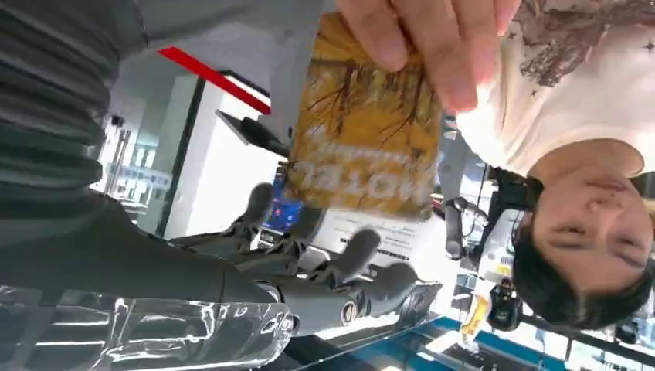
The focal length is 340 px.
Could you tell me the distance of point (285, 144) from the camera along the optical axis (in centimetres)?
125.2

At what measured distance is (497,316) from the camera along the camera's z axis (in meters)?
1.67

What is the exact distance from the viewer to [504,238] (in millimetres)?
1644

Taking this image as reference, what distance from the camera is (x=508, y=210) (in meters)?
1.67

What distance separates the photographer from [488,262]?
1.66m

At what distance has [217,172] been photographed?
305.5 centimetres
